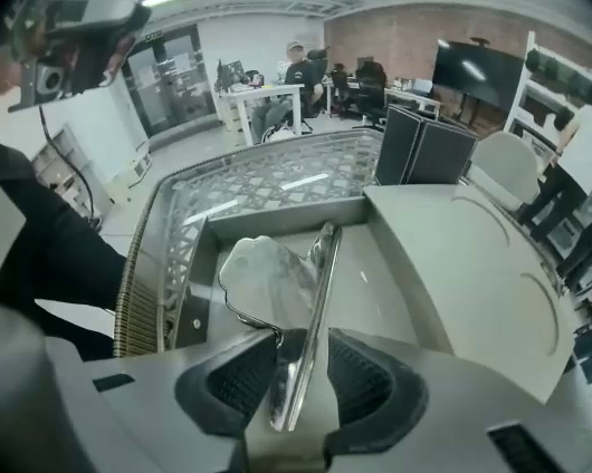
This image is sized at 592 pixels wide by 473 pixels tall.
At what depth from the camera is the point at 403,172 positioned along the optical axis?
6.91 inches

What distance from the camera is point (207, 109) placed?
3354 mm

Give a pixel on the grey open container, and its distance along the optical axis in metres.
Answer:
(395, 292), 0.137 metres

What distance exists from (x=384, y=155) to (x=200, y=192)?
1.067 feet

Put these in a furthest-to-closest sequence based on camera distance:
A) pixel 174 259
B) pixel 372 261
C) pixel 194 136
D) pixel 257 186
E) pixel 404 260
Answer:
pixel 194 136 → pixel 257 186 → pixel 174 259 → pixel 372 261 → pixel 404 260

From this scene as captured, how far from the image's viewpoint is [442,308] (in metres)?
0.084

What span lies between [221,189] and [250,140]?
1414 millimetres

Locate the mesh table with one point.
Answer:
[251,187]

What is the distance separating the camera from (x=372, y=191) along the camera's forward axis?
0.162m

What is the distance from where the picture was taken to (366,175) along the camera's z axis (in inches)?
11.96

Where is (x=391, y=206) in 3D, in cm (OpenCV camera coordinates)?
(8.9, -2.9, 14.5)

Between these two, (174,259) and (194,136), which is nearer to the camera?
(174,259)

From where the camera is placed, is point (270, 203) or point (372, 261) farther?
point (270, 203)

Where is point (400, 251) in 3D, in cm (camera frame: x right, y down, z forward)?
(8.5, 1.2, 12.3)

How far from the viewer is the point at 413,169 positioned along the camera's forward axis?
164 millimetres

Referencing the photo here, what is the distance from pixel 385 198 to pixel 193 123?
4927 millimetres

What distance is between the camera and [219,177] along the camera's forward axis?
1.081 ft

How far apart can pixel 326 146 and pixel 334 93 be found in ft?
13.627

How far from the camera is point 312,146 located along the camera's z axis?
1.330 ft
